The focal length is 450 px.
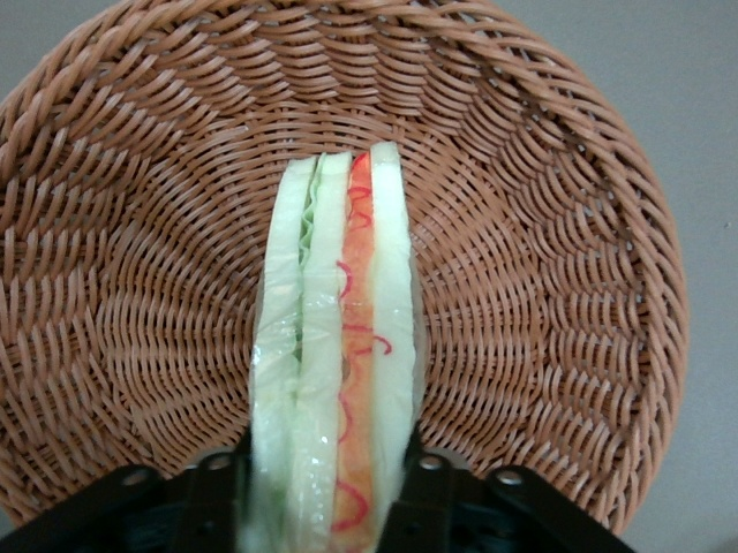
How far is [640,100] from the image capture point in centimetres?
21.0

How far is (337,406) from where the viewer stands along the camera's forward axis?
12.1cm

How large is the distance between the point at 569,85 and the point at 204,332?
187mm

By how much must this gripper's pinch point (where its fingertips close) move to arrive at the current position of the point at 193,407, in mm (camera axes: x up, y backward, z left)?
(-11, -62, 78)

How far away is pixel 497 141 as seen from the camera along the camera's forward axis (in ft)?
0.607

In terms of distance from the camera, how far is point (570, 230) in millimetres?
187

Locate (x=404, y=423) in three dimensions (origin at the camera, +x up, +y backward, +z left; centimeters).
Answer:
(-3.8, -12.2, -0.9)

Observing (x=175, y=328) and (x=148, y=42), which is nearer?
(x=148, y=42)

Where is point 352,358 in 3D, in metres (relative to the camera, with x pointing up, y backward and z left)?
(-0.022, -0.126, 0.006)

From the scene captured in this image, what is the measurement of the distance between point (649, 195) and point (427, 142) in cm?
9.1

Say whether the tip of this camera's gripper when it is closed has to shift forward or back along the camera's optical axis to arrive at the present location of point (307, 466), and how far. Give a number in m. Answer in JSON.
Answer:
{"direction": "back", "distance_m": 0.047}

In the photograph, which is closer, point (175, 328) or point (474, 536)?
point (474, 536)

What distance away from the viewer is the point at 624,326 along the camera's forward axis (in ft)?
0.586

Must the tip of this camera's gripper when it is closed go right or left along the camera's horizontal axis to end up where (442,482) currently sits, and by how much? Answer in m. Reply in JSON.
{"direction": "right", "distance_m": 0.029}

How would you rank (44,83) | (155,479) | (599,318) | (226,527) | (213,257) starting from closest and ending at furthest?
(226,527) → (155,479) → (44,83) → (599,318) → (213,257)

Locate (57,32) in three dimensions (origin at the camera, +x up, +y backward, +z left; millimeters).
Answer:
(116, -207, 147)

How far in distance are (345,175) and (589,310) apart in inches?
4.72

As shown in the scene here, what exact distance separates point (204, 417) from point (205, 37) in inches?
6.74

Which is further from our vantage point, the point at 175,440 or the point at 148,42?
the point at 175,440

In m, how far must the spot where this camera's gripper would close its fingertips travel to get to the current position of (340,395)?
0.047

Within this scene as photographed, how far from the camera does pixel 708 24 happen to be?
20.4cm

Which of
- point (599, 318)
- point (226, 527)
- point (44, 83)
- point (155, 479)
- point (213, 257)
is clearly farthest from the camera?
point (213, 257)

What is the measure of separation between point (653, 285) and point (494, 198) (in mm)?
75

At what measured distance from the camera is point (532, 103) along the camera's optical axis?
160 mm

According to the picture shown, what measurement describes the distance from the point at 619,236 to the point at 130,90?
0.196 m

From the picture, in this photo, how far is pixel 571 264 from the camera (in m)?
0.194

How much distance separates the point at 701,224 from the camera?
22.0cm
